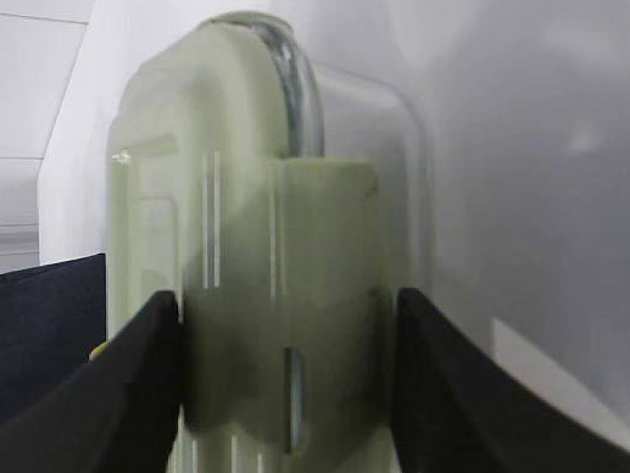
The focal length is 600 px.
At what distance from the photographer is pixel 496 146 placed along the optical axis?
12.9 cm

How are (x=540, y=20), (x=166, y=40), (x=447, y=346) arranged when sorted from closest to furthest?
(x=447, y=346) → (x=540, y=20) → (x=166, y=40)

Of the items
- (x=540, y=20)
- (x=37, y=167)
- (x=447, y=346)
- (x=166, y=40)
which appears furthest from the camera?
(x=37, y=167)

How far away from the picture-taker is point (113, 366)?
87 mm

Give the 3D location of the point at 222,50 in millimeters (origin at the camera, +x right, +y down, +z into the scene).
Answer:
(-18, -36, 112)

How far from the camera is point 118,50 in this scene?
16.94 inches

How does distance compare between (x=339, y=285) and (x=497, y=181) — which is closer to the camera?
(x=339, y=285)

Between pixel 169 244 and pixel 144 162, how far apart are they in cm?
2.4

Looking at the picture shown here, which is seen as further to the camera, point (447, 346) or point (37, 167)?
point (37, 167)

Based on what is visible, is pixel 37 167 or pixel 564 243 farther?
pixel 37 167

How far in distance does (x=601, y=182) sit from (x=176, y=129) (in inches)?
3.16

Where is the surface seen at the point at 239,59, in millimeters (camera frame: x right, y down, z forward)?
(-14, -33, 109)

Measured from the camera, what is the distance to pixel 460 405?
8.0 centimetres

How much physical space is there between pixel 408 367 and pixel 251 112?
0.051 meters

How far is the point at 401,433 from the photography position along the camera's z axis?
109 mm

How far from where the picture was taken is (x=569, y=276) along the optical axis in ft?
0.379

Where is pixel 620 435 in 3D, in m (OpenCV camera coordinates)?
(0.053, 0.034, 0.109)

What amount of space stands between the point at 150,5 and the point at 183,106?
0.911 ft

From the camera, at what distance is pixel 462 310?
0.140 metres

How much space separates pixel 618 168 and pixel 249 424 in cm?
7.7

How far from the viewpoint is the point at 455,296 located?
14.2cm

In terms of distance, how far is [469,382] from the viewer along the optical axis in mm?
86
